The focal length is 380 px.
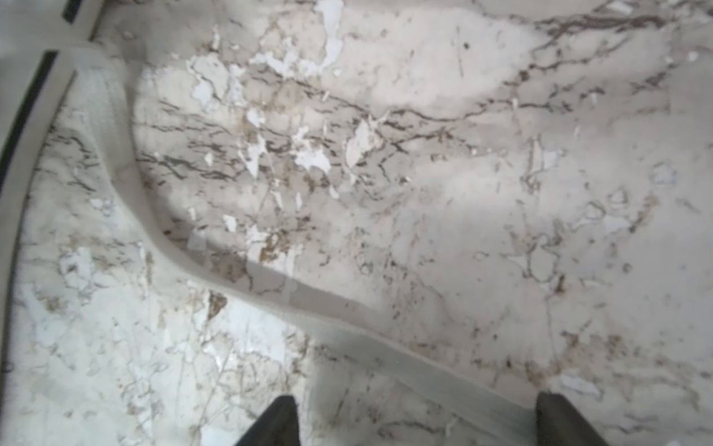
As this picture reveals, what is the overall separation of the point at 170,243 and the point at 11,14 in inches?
2.37

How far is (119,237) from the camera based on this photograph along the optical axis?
0.12 metres

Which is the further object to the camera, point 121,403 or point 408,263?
point 121,403

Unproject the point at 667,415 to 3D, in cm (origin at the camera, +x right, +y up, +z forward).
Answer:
(8.0, -4.6, 8.9)

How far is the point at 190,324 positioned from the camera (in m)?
0.12

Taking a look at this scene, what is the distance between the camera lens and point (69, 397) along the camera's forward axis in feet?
0.42

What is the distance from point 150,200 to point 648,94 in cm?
13.8

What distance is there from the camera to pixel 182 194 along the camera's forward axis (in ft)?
0.38

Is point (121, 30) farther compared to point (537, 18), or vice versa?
point (121, 30)

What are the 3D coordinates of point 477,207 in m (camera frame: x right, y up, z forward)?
(0.032, 0.004, 0.097)

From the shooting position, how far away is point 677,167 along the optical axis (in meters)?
0.09

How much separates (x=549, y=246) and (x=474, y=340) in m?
0.03

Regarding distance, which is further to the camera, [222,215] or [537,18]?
[222,215]

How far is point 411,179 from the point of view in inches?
3.95

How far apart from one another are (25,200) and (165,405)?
7.0 centimetres

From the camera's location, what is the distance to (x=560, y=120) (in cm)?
9.1

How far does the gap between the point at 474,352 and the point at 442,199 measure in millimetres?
39

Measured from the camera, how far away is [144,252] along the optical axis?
4.69 inches

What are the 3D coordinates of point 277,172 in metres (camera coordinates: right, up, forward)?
(-0.021, 0.013, 0.109)

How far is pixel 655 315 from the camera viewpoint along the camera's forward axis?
0.290 feet
